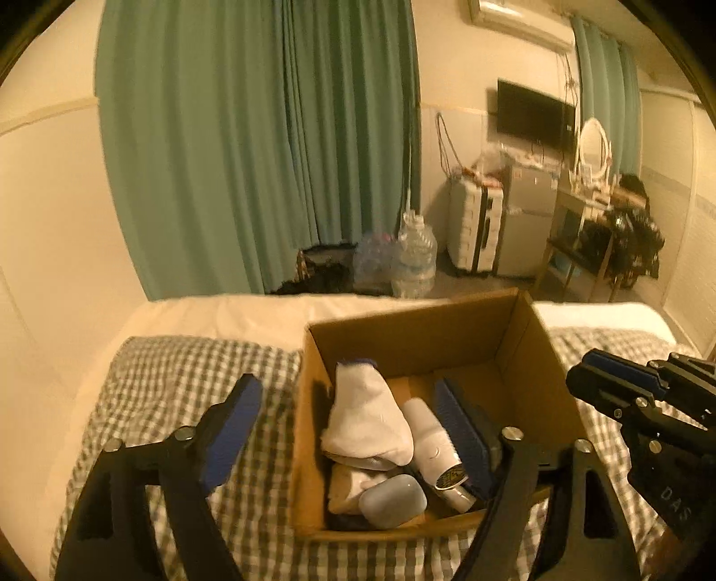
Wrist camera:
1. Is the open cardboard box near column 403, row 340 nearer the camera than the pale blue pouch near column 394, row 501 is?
No.
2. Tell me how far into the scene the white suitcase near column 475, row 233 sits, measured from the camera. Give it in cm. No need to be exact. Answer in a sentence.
The estimated depth of the white suitcase near column 475, row 233 from the camera is 156 cm.
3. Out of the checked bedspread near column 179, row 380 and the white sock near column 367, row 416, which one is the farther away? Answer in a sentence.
Depth comparison of the checked bedspread near column 179, row 380 and the white sock near column 367, row 416: the farther is the checked bedspread.
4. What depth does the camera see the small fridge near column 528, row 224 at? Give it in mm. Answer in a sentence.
From the lens, the small fridge near column 528, row 224 is about 1500 mm away.
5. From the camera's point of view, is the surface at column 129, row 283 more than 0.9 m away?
No.
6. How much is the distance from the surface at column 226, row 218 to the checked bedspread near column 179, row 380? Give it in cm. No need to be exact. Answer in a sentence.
The straight-line distance between the surface at column 226, row 218 and the checked bedspread near column 179, row 380 is 95 cm.
